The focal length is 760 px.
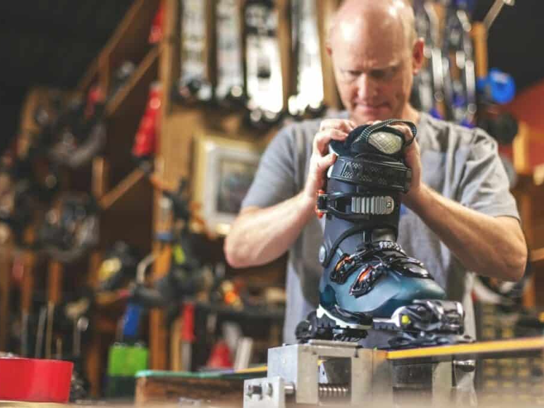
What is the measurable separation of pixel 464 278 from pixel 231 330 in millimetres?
1504

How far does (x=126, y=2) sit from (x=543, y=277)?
3.63 meters

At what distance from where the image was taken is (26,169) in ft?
14.5

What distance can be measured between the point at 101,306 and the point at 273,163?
235cm

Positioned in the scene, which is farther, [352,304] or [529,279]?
[529,279]

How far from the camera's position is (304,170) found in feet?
4.89

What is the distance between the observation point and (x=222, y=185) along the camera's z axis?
111 inches

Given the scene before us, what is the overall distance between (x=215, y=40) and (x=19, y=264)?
2.58 meters

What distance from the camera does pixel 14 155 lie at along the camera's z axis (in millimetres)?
5214

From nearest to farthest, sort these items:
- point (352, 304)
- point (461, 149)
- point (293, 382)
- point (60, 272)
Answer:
1. point (293, 382)
2. point (352, 304)
3. point (461, 149)
4. point (60, 272)

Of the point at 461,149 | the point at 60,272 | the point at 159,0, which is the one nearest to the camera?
the point at 461,149

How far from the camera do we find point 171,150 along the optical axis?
2818mm

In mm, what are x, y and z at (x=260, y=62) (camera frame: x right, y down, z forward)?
(-47, -551, 2955)

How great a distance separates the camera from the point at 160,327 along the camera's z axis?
8.95 ft

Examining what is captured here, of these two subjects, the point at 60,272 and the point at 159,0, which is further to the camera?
the point at 60,272

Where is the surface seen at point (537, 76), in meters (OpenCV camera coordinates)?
(2.33, -1.12, 6.65)

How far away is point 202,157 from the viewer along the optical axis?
9.15ft

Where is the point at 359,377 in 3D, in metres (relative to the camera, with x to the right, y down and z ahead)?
(0.09, 0.18, 0.80)

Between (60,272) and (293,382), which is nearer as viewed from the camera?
(293,382)

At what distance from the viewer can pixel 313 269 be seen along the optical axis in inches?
55.0

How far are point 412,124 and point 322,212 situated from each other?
6.6 inches

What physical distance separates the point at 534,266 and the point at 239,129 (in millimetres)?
1507

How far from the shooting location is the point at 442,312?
851mm
